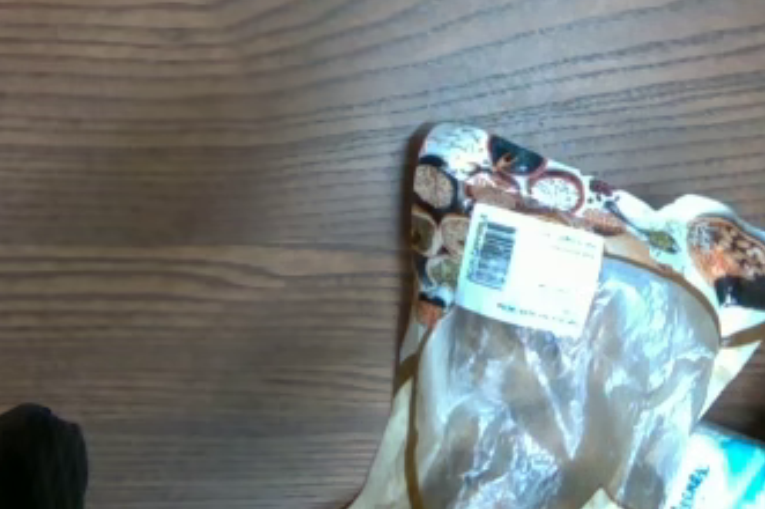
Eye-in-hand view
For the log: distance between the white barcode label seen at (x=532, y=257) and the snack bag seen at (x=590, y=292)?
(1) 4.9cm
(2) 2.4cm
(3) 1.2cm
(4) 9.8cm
2

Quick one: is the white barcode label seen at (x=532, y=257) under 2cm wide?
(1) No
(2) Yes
1

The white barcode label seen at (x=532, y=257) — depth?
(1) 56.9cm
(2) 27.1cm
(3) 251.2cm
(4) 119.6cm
2

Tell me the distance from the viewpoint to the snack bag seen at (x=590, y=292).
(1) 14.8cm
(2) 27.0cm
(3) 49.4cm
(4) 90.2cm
2

